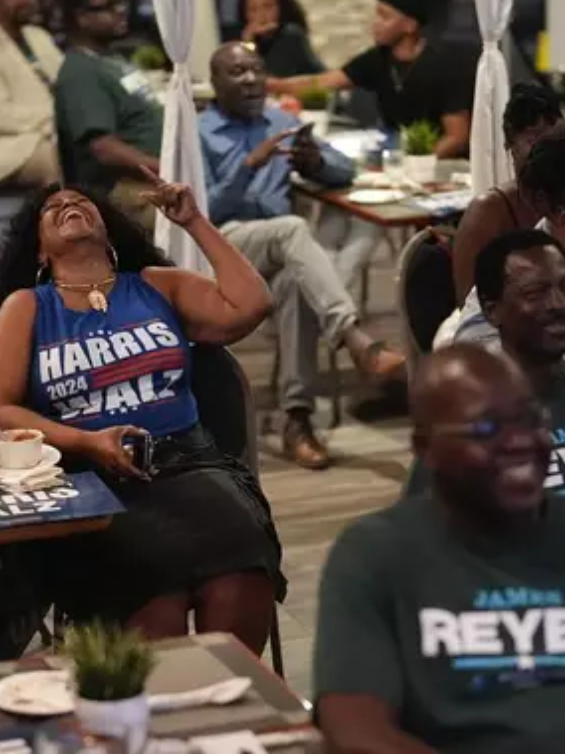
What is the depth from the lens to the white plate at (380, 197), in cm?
677.9
